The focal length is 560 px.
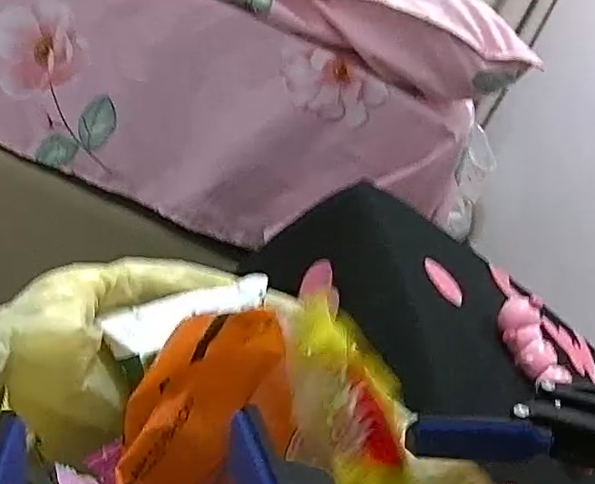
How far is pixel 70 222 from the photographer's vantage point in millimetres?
649

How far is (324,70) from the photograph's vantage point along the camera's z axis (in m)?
0.556

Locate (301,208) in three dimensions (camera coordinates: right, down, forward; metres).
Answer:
(0.005, -0.037, 0.627)

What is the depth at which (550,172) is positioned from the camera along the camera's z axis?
5.744ft

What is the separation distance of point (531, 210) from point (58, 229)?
1.568 meters

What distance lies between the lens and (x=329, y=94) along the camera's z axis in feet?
1.862

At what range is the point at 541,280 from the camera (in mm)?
1558

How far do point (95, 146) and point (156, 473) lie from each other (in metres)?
0.482

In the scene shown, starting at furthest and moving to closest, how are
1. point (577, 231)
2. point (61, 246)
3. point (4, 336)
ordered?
1. point (577, 231)
2. point (61, 246)
3. point (4, 336)

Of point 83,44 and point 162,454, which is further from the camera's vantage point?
point 83,44

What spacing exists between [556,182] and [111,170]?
5.017 ft

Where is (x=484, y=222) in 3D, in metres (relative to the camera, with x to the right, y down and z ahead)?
(0.714, -0.080, 2.022)

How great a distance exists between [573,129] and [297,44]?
1502 millimetres

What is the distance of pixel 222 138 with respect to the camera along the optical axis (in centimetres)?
59.2

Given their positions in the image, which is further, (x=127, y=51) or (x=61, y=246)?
(x=61, y=246)

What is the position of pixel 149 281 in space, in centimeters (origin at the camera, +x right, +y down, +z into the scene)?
(-7.0, 1.8, 25.6)

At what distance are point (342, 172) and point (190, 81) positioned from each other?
0.613ft

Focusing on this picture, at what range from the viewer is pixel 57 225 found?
65.1 cm

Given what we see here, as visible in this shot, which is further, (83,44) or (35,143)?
(35,143)

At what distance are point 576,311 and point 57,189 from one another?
4.234 ft

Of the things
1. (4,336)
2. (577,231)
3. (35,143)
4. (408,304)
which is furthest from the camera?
(577,231)

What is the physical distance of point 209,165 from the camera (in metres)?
0.609

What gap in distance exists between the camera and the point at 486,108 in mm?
2344
